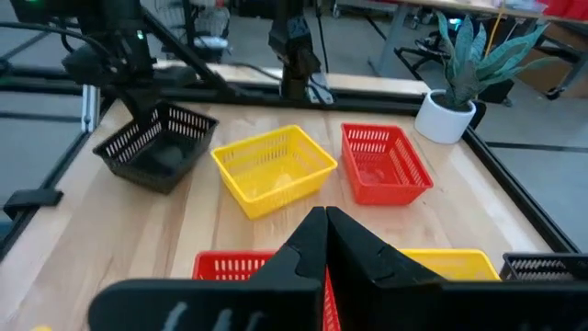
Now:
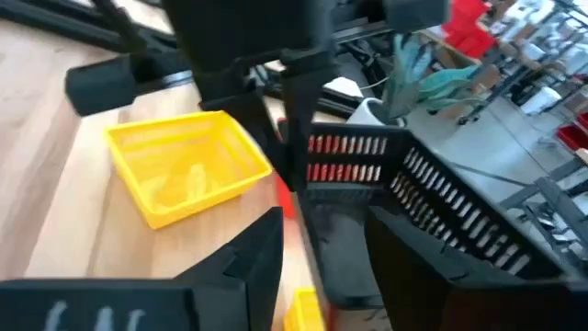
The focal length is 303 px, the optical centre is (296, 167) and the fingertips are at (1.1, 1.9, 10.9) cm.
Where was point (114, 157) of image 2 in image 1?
[220, 170]
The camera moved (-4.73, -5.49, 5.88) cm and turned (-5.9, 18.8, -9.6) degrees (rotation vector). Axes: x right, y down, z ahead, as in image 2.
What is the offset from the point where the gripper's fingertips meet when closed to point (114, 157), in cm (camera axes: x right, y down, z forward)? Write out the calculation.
Match in image 1: (220, 170)
Lens distortion: small
With the camera's turn undone = (220, 170) rotated by (5.9, -18.8, 9.6) degrees = (103, 112)
Parallax in y = 112 - 157 = -45 px
Pixels from centre = 112 - 167 = -55 px
Depth = (focal length × move down - pixels from centre × move ahead) / parallax = (303 × (-5.49) - (-55) × 5.88) / (-45) = (-1663.47 - (-323.4)) / (-45) = -1340.07 / (-45) = 29.8 cm
Right of the camera ≈ -18.1 cm
Down from the camera ≈ -1.0 cm
Offset = (right, down, depth) - fingertips = (-18.1, -1.0, 29.8) - (1.1, 1.9, 10.9) = (-19.2, -2.9, 18.9) cm
Would the fingertips close on that exact spot? no
